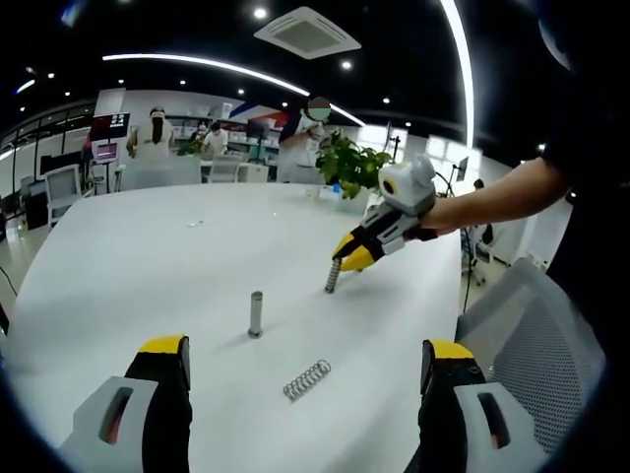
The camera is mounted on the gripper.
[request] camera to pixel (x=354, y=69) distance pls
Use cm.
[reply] 288.3 cm
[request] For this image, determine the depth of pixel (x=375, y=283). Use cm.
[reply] 37.4 cm
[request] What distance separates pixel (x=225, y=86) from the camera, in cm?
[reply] 369.0 cm
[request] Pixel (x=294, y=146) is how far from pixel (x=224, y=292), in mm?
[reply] 1460 mm
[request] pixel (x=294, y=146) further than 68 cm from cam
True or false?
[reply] true
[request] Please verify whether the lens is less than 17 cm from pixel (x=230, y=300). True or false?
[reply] false
